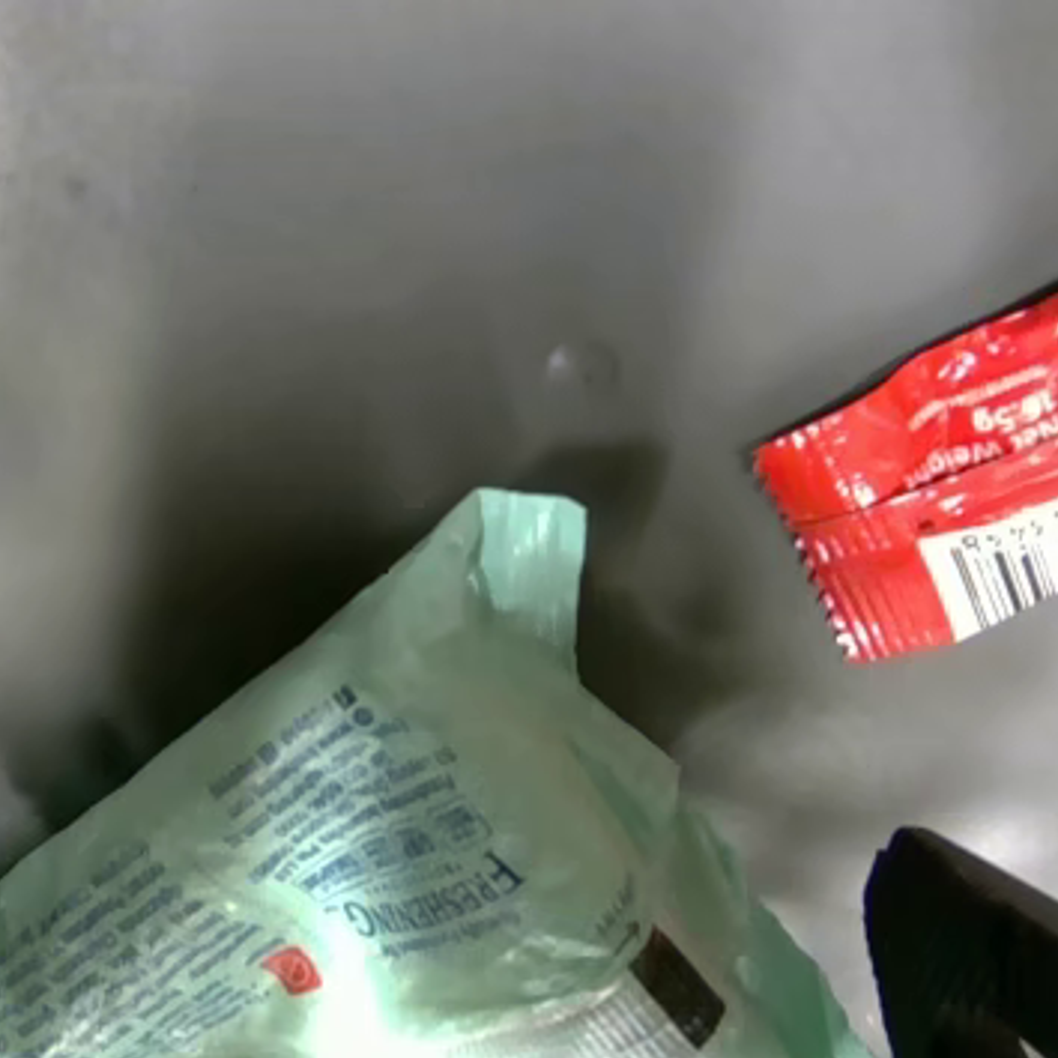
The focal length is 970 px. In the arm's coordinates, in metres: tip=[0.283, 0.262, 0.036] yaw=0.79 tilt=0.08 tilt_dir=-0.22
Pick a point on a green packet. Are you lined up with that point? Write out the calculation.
Green packet: at (404, 880)
Going straight down, the gripper lands at: (381, 883)
Gap right in the image: about 0.001 m
Gap up in the image: about 0.007 m
Image right, in the arm's axes = (cos(yaw), sin(yaw)) = (cos(0.79), sin(0.79)) = (0.704, 0.710)
Image up, in the arm's axes = (-sin(yaw), cos(yaw)) = (-0.710, 0.704)
Move = gap right * image right + gap up * image up = 0.001 * (0.704, 0.710) + 0.007 * (-0.710, 0.704) = (-0.004, 0.006) m
Target = tip + move = (0.283, 0.262) + (-0.004, 0.006) = (0.279, 0.268) m
Distance to move = sqrt((-0.004)^2 + 0.006^2) = 0.007 m
Lined up (within 0.02 m)? 0.007 < 0.02, so yes
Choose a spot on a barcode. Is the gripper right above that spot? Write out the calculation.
Barcode: at (1023, 557)
Going straight down, the gripper lands at: (381, 883)
Gap right in the image: about 0.064 m
Gap up in the image: about 0.027 m
Image right, in the arm's axes = (cos(yaw), sin(yaw)) = (cos(0.79), sin(0.79)) = (0.704, 0.710)
Image up, in the arm's axes = (-sin(yaw), cos(yaw)) = (-0.710, 0.704)
Move = gap right * image right + gap up * image up = 0.064 * (0.704, 0.710) + 0.027 * (-0.710, 0.704) = (0.026, 0.064) m
Target = tip + move = (0.283, 0.262) + (0.026, 0.064) = (0.309, 0.326) m
Distance to move = sqrt(0.026^2 + 0.064^2) = 0.069 m
Lined up (within 0.02 m)? 0.069 >= 0.02, so no
